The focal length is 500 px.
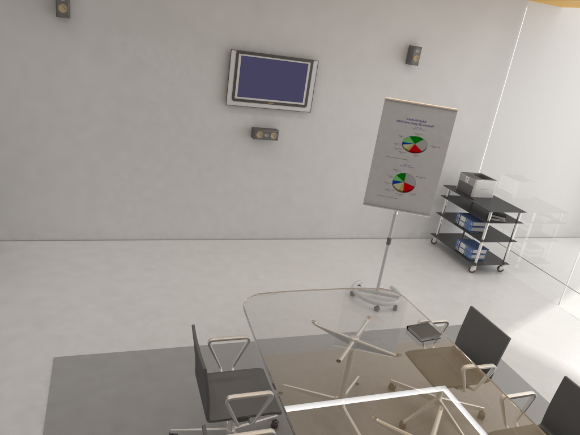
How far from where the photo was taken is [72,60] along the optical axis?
16.2 ft

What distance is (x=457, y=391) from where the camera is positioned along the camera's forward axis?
2959mm

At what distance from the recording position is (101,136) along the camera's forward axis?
5300 millimetres

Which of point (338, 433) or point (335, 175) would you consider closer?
point (338, 433)

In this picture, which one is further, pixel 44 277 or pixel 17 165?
pixel 17 165

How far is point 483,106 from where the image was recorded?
264 inches

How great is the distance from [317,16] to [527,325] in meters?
4.02

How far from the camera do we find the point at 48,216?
5441 mm

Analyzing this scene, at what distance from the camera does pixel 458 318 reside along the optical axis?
206 inches

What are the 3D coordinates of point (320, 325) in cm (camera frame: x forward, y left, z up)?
(341, -21, -73)

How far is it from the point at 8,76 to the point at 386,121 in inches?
143

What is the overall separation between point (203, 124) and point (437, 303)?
3.25 m

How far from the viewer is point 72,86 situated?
198 inches

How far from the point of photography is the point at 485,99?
6674 mm

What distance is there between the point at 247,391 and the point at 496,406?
147cm

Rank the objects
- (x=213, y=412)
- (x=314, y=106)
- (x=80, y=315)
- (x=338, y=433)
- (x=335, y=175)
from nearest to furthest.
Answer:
(x=338, y=433) < (x=213, y=412) < (x=80, y=315) < (x=314, y=106) < (x=335, y=175)

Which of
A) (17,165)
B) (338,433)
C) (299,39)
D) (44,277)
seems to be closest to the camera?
(338,433)

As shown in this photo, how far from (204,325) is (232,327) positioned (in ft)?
0.82

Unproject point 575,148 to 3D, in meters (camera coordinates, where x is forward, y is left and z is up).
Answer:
(5.65, -3.21, 0.77)

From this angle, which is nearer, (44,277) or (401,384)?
(401,384)

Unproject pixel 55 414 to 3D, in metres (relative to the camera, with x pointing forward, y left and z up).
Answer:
(3.29, 1.54, -1.29)

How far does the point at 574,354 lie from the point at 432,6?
411 centimetres

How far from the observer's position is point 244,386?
3172mm
